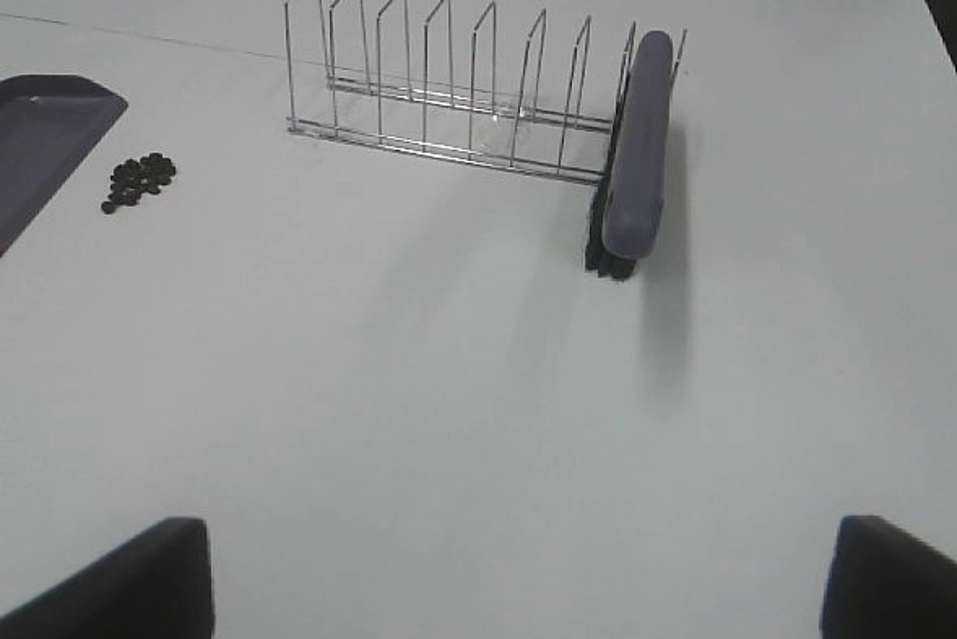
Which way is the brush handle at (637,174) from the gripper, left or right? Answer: right
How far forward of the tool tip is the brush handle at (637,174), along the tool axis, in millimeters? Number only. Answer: 312
